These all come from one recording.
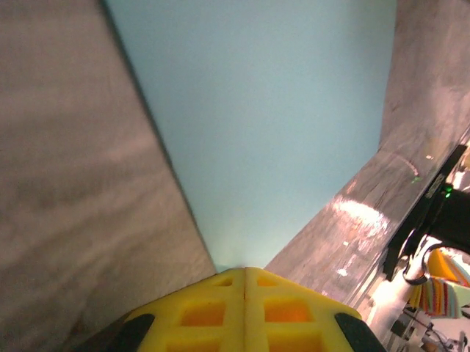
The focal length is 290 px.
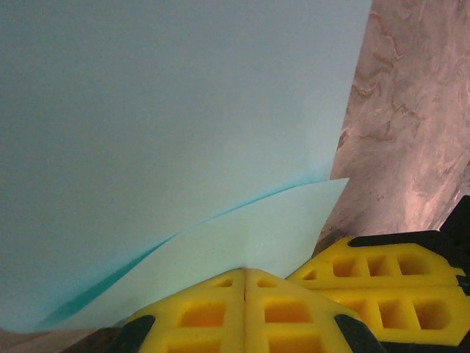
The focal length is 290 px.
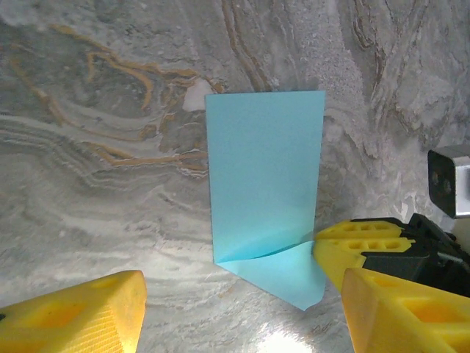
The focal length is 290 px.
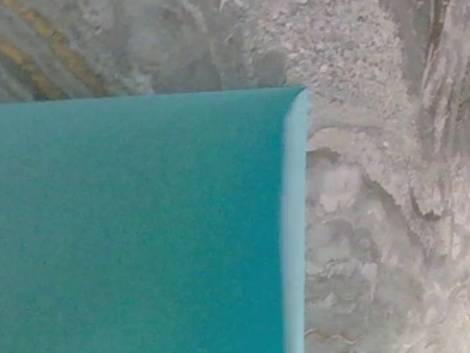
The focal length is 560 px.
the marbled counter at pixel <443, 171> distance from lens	23.9cm
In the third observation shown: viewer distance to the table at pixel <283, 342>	26.1cm
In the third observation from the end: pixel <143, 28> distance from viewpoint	4.4cm
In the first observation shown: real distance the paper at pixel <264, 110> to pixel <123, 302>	5.5cm
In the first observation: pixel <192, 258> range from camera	7.4cm
